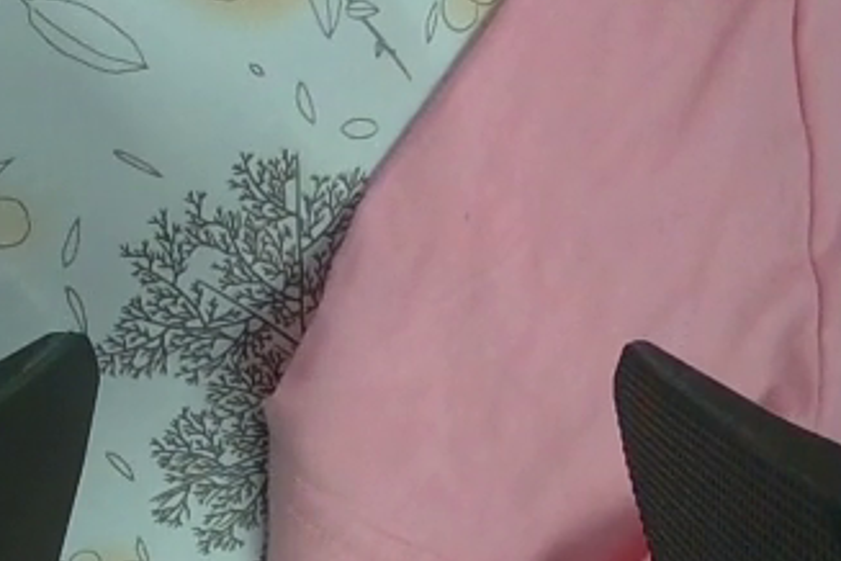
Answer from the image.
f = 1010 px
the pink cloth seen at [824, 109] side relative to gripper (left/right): right
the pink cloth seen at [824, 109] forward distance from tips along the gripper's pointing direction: 99 millimeters
